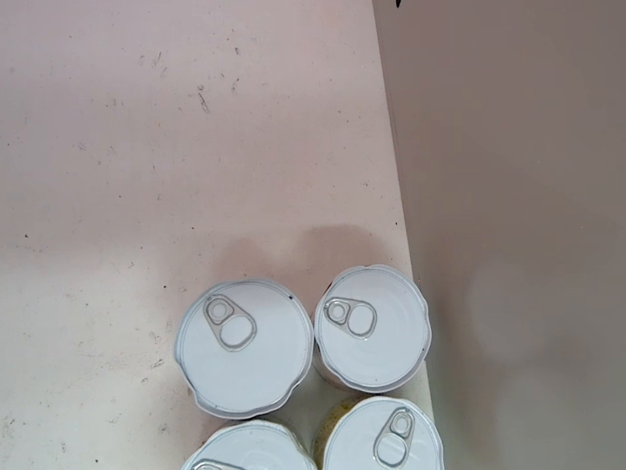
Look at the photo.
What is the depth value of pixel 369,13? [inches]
16.2in or so.
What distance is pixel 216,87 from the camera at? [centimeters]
Around 37.2cm.
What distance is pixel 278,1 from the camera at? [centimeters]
Somewhere near 40.4cm.
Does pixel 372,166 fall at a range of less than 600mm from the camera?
yes
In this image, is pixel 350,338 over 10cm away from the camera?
yes
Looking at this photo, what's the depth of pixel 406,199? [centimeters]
Its depth is about 34.9cm.
